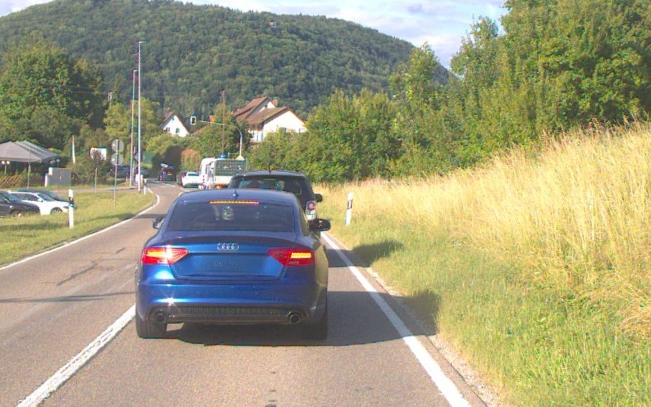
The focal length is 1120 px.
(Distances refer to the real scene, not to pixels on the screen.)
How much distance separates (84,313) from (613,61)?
30.7 meters

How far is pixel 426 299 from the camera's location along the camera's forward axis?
1340 centimetres

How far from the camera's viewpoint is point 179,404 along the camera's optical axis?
7.64 meters

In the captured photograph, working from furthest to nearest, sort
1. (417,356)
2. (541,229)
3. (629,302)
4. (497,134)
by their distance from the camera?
(497,134) → (541,229) → (629,302) → (417,356)

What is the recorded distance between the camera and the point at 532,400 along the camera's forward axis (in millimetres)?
7515

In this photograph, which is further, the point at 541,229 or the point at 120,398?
the point at 541,229

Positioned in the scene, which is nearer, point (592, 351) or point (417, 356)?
point (592, 351)

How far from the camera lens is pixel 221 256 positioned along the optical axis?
9878 mm

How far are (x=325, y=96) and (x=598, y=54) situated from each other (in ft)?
114

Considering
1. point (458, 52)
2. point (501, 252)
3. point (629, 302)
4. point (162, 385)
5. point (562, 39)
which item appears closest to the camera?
point (162, 385)

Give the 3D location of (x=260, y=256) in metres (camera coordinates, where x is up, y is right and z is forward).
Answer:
(-0.45, -0.58, 9.99)

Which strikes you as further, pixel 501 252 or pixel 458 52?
pixel 458 52

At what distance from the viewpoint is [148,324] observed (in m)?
10.3

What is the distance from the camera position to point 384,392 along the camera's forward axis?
8.12 meters

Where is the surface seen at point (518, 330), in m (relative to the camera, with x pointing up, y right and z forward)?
(-1.08, 1.72, 9.96)

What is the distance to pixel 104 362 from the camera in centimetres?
929

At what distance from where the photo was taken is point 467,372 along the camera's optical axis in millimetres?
9153

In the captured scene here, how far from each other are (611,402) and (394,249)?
47.4ft

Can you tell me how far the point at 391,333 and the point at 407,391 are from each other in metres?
2.99

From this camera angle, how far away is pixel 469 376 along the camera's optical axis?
8.96m

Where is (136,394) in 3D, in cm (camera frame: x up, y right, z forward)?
(-129, -133, 796)

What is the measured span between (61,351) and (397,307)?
15.6ft

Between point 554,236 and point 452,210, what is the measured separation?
920 centimetres
